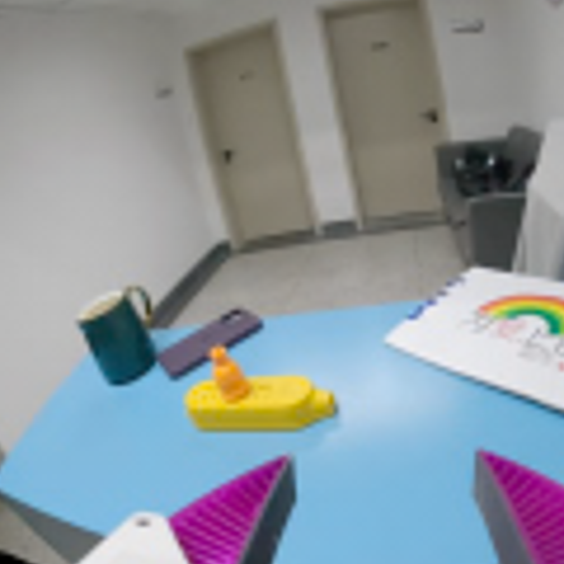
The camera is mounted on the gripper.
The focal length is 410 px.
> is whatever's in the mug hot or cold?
Can't tell the temperature from a photo.
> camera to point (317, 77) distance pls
3.26 m
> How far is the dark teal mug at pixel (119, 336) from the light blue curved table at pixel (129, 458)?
0.19 m
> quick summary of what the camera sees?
A gripper with magenta ribbed fingers over a light blue table holding a mug, a phone-like object, a yellow item with an orange piece on it, and a rainbow-printed white pad, with two closed doors and a grey chair behind.
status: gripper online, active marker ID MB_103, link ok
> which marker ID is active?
MB_103
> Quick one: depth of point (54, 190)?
2.10 m
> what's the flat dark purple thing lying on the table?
a smartphone, or a phone case
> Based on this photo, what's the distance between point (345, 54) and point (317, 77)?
0.33 m
